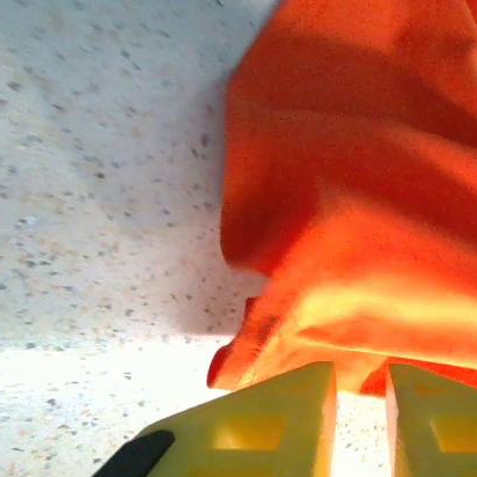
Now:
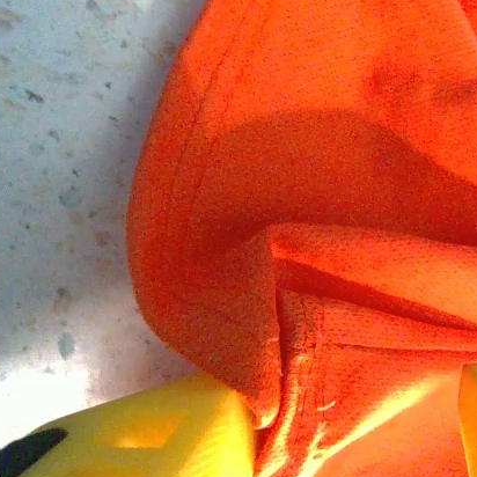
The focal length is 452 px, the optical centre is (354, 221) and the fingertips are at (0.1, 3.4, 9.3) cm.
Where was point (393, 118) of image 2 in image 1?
[409, 60]
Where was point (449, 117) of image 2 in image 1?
[448, 62]
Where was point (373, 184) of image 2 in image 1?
[391, 100]
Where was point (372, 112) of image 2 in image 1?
[396, 55]
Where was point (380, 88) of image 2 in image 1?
[403, 41]
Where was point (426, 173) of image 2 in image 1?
[431, 97]
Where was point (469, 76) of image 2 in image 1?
[463, 38]
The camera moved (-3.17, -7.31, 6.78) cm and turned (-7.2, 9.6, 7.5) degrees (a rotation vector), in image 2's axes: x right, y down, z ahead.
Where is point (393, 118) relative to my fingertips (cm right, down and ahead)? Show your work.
In image 1: (409, 60)
Lens distortion: small
Corrected for the turn = (409, 60) rotated by (7.2, -9.6, -7.5) degrees = (308, -8)
Disparity in y = -8 − 118 = -126 px
Pixels from centre = -8 − 221 = -229 px
Depth = (focal length × move down − pixels from centre × move ahead) ÷ disparity = (452 × (-7.31) − (-229) × 6.78) ÷ (-126) = (-3304.12 − (-1552.62)) ÷ (-126) = -1751.5 ÷ (-126) = 13.9 cm
Right of the camera = (x − centre x) × depth ÷ focal length = (393 − 354) × 13.9 ÷ 452 = 1.2 cm
Down from the camera = (y − centre y) × depth ÷ focal length = (118 − 221) × 13.9 ÷ 452 = -3.2 cm
Offset = (right, down, depth) − fingertips = (1.2, -3.2, 13.9) − (0.1, 3.4, 9.3) = (1.1, -6.6, 4.6) cm
Would the fingertips close on that exact spot? no
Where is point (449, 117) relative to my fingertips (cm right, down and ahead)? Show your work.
In image 1: (448, 62)
Lens distortion: small
Corrected for the turn = (448, 62) rotated by (7.2, -9.6, -7.5) degrees = (348, -8)
Disparity in y = -8 − 117 = -125 px
Pixels from centre = -8 − 221 = -229 px
Depth = (focal length × move down − pixels from centre × move ahead) ÷ disparity = (452 × (-7.31) − (-229) × 6.78) ÷ (-125) = (-3304.12 − (-1552.62)) ÷ (-125) = -1751.5 ÷ (-125) = 14.0 cm
Right of the camera = (x − centre x) × depth ÷ focal length = (449 − 354) × 14.0 ÷ 452 = 2.9 cm
Down from the camera = (y − centre y) × depth ÷ focal length = (117 − 221) × 14.0 ÷ 452 = -3.2 cm
Offset = (right, down, depth) − fingertips = (2.9, -3.2, 14.0) − (0.1, 3.4, 9.3) = (2.8, -6.6, 4.7) cm
Would the fingertips close on that exact spot? no
